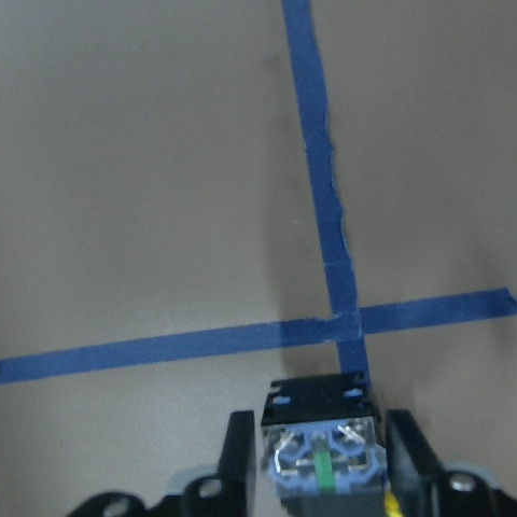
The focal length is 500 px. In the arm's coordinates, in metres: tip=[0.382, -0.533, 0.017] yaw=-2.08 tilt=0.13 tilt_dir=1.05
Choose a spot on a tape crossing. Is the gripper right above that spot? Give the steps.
Tape crossing: pixel (343, 323)
Going straight down, the gripper lands at: (319, 440)
Error right in the image ≈ 0.007 m
Error up in the image ≈ 0.034 m
Image right, in the arm's axes = (cos(yaw), sin(yaw)) = (cos(-2.08), sin(-2.08)) = (-0.487, -0.873)
Image up, in the arm's axes = (-sin(yaw), cos(yaw)) = (0.873, -0.487)
Move = error right * image right + error up * image up = 0.007 * (-0.487, -0.873) + 0.034 * (0.873, -0.487) = (0.026, -0.023) m
New position = tip + move = (0.382, -0.533) + (0.026, -0.023) = (0.408, -0.556) m
Distance to move = sqrt(0.026^2 + (-0.023)^2) = 0.035 m
Lined up (within 0.02 m)? 0.035 >= 0.02, so no
